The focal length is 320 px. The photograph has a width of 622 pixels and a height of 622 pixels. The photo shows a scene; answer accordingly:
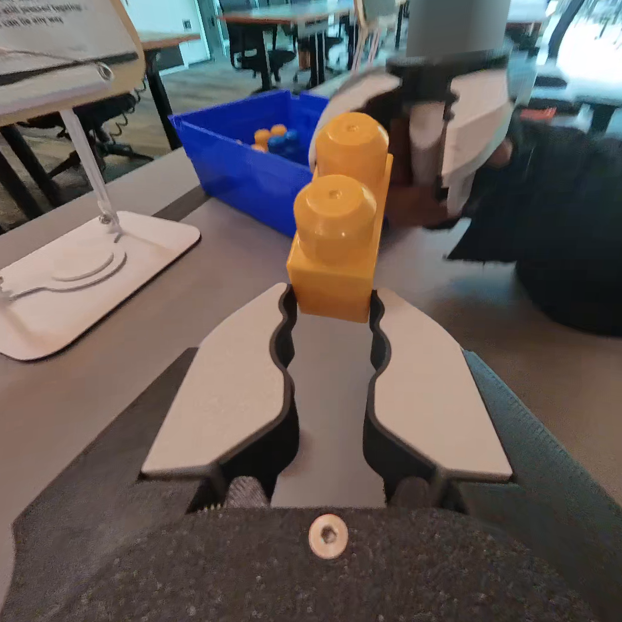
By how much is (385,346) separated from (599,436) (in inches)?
8.67

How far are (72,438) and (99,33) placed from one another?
355 mm

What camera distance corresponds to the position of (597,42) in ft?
11.03

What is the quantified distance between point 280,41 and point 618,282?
4.69m

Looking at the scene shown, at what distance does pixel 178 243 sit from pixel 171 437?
37.5cm

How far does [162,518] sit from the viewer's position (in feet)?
0.18

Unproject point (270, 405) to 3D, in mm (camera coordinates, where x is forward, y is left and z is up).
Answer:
(76, 9, -22)

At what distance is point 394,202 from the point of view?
0.23 m

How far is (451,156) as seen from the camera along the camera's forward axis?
12.4cm

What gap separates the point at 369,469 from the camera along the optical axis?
20.5 centimetres

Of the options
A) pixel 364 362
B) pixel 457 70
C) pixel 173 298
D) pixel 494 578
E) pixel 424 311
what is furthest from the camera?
pixel 173 298

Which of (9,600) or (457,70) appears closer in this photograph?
(9,600)

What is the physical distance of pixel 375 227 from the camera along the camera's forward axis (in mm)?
116

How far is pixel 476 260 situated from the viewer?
0.27 metres

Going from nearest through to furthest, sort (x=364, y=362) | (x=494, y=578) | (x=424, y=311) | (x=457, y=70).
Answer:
1. (x=494, y=578)
2. (x=457, y=70)
3. (x=364, y=362)
4. (x=424, y=311)

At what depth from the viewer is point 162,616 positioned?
0.139ft

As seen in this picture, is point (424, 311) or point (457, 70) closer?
point (457, 70)

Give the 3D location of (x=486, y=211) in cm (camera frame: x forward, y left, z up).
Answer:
(23.8, -13.5, 7.6)

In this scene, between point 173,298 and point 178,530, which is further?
point 173,298

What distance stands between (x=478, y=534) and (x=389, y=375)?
0.04 meters

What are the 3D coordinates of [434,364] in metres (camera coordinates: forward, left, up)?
(0.086, -0.034, -0.015)

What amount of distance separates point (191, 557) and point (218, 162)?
0.44 meters

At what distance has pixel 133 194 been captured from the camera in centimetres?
52.0
